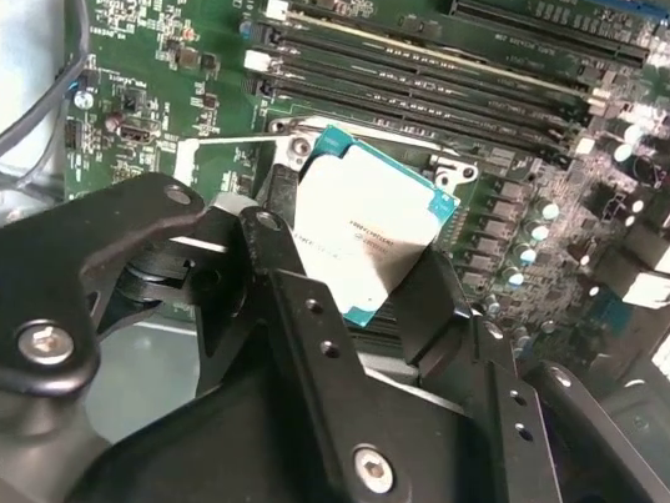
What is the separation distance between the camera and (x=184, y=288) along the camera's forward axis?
10.3 cm

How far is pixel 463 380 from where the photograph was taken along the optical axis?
104 mm

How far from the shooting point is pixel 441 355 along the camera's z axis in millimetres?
123

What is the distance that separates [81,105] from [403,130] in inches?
5.80

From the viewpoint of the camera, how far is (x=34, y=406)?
57mm

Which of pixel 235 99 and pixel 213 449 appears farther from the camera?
pixel 235 99

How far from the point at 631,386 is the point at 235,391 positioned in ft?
0.846

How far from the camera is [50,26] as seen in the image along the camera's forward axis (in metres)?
0.215

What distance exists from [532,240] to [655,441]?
10.9 cm

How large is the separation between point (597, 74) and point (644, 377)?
157mm

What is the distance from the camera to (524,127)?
0.764ft

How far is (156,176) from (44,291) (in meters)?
0.043

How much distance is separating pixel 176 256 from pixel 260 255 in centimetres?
1.8

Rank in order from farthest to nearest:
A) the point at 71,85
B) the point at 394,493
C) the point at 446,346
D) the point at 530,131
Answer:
1. the point at 530,131
2. the point at 71,85
3. the point at 446,346
4. the point at 394,493

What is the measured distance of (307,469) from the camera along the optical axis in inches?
2.48

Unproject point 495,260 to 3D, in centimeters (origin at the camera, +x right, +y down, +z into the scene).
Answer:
(8.7, 0.5, 27.0)

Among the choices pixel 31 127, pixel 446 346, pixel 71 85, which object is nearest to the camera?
pixel 446 346

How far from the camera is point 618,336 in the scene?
11.05 inches

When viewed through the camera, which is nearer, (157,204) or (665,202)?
(157,204)

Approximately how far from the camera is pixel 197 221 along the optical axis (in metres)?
0.103

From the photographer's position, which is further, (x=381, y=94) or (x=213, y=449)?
(x=381, y=94)

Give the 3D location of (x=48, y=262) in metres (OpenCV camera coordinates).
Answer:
(-0.043, 0.002, 0.072)

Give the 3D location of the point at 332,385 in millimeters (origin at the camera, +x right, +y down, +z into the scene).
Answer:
(0, 19, 71)
